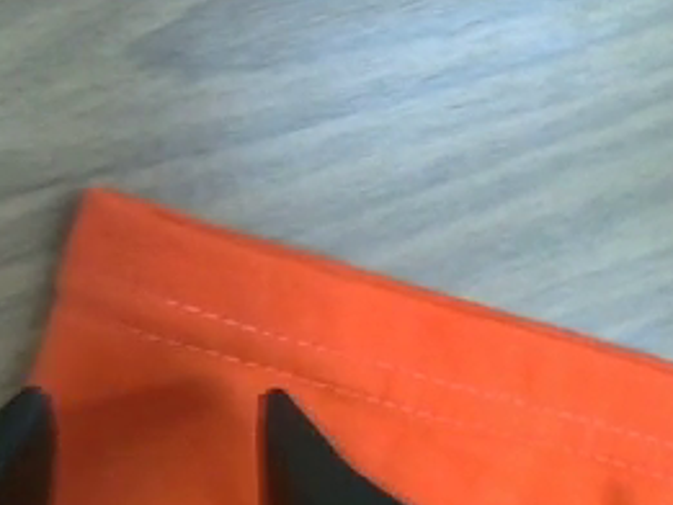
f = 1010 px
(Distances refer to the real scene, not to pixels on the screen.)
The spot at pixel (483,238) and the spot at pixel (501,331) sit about 17 millimeters from each other.
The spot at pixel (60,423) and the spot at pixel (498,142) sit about 92 millimeters from each other.
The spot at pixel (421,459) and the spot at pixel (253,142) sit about 65 millimeters from each other.
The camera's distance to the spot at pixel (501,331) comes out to 189 millimeters.
